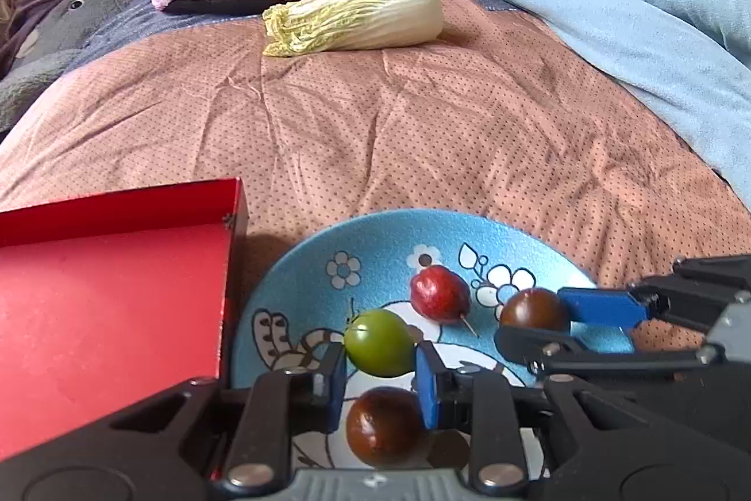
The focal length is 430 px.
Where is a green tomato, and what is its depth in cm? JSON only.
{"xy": [378, 343], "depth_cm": 14.4}
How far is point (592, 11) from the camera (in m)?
0.43
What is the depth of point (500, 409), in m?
0.08
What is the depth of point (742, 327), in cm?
10.3
